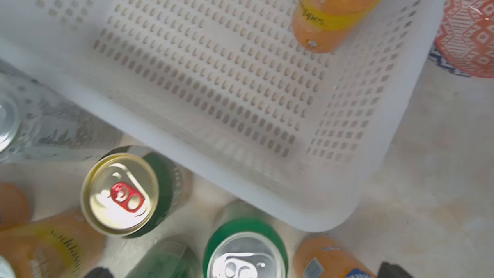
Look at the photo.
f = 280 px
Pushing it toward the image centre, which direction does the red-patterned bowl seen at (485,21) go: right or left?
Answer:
Left.
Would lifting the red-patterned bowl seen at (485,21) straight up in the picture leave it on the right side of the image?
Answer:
Yes.
